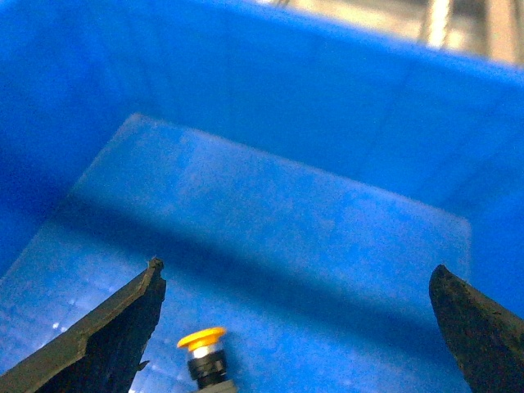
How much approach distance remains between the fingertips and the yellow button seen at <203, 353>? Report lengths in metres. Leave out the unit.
0.079

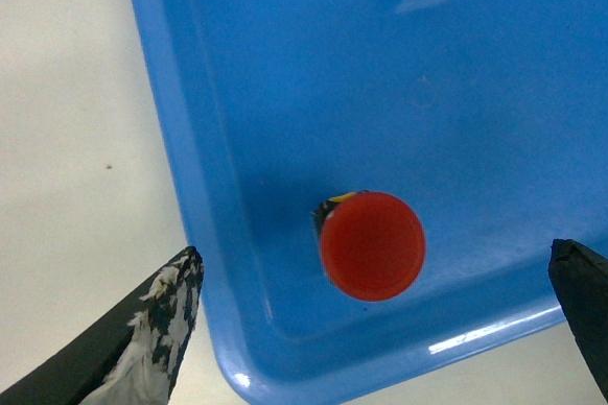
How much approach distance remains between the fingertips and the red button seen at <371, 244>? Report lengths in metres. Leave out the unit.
0.040

